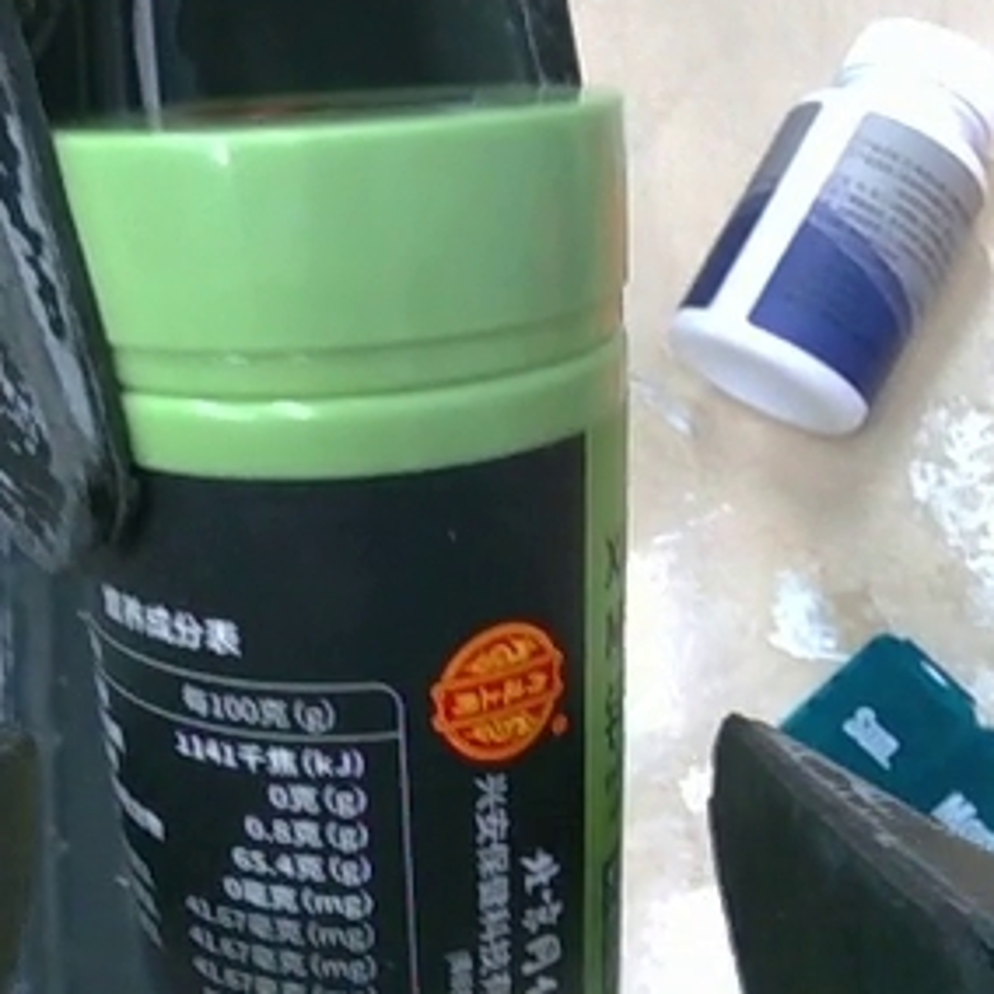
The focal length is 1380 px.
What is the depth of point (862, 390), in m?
0.31
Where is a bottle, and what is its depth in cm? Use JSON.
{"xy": [362, 299], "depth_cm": 9.6}
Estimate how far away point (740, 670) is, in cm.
33.7
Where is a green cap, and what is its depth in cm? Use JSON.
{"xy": [313, 239], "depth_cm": 9.4}
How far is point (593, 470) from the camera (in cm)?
11.0
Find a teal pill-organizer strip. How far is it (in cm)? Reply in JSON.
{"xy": [890, 719], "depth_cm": 29.5}
